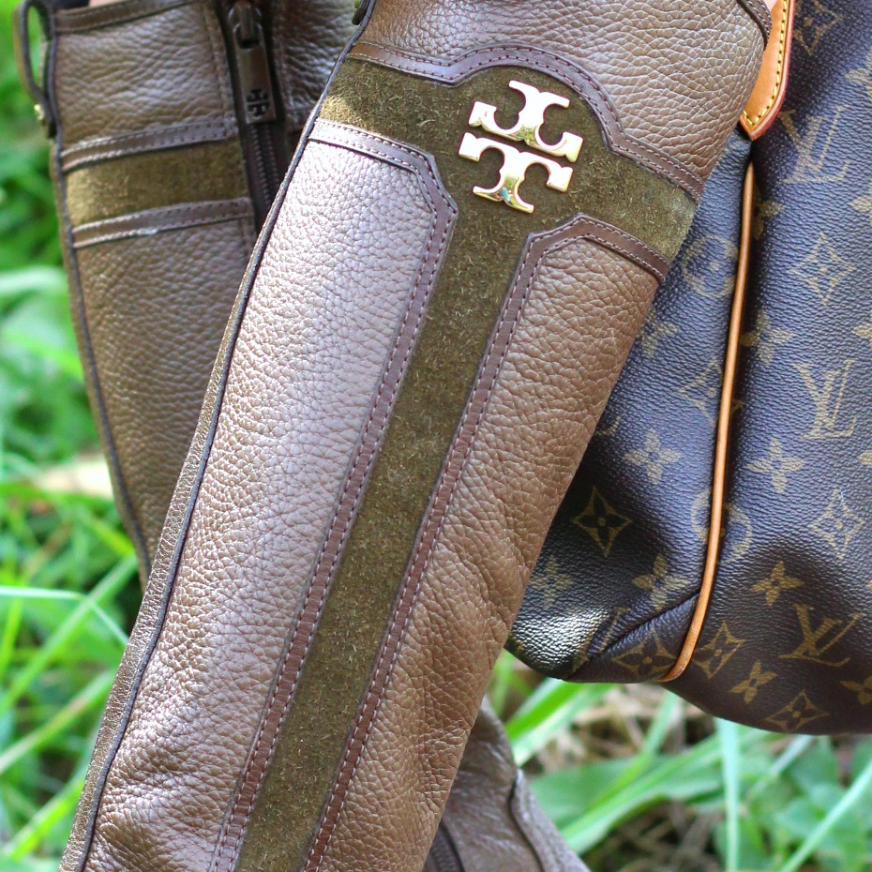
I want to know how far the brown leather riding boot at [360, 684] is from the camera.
86.0 centimeters

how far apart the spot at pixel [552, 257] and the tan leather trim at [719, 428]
12.6 centimeters

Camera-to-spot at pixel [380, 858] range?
87.4 centimeters

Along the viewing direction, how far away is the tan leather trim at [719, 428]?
95.7 centimeters

